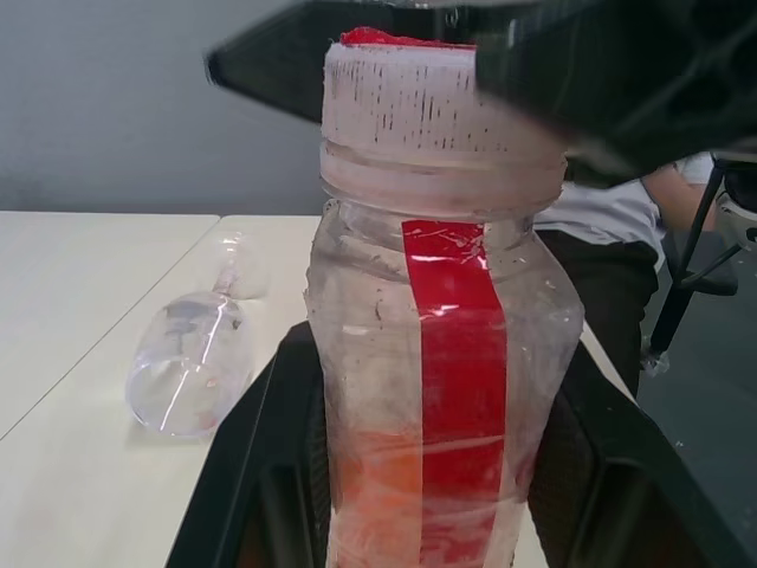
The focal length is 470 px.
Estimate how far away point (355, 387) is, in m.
0.065
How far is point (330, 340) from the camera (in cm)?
6.5
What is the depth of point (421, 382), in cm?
6.1
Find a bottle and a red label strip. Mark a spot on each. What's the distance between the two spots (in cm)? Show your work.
Bottle: pixel (445, 316), depth: about 5.9 cm
Red label strip: pixel (464, 337), depth: about 5.9 cm
Difference across the image: about 0.4 cm
Depth difference = 5.9 - 5.9 = 0.0 cm
Total distance = sqrt(difference across the image^2 + depth difference^2) = sqrt(0.4^2 + 0.0^2) = 0.4 cm
